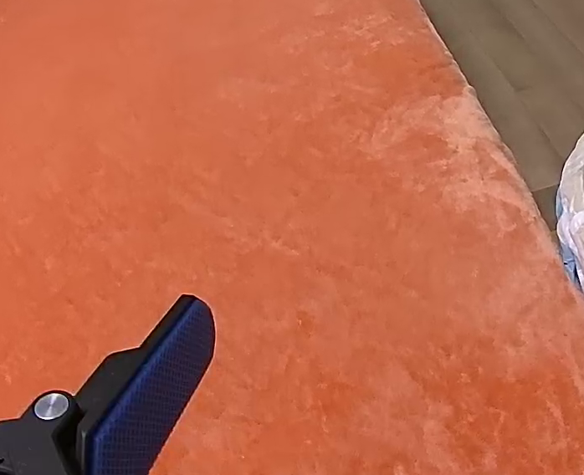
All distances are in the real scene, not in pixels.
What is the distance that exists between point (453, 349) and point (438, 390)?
31mm

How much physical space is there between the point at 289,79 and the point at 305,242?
0.738 feet

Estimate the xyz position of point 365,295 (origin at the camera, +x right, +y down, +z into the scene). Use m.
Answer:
(0.051, 0.042, 0.367)

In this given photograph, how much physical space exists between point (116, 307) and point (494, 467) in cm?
32.0

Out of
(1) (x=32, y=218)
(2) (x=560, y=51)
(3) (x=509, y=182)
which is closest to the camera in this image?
(3) (x=509, y=182)

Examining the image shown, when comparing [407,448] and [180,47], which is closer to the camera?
[407,448]

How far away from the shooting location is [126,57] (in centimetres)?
70.3

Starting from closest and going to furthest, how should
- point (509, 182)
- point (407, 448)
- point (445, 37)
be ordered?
point (407, 448) → point (509, 182) → point (445, 37)

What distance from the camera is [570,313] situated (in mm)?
314

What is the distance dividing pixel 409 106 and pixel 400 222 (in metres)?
0.14

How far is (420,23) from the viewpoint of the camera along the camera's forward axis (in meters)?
0.57

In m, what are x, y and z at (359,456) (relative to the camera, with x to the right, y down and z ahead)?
(0.035, 0.137, 0.300)

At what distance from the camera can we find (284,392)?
1.122 ft

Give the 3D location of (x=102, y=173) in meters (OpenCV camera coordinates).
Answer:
(-0.215, -0.062, 0.550)

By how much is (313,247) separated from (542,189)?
0.72 meters

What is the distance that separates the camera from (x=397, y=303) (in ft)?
1.17

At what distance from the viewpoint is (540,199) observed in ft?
3.02

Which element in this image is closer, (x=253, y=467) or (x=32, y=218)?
(x=253, y=467)

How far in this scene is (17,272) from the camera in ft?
1.62

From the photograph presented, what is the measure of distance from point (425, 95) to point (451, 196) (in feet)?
0.44

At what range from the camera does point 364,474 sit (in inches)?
11.50

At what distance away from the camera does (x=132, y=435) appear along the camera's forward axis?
8.5 cm

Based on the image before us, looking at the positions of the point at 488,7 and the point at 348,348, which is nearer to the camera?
the point at 348,348
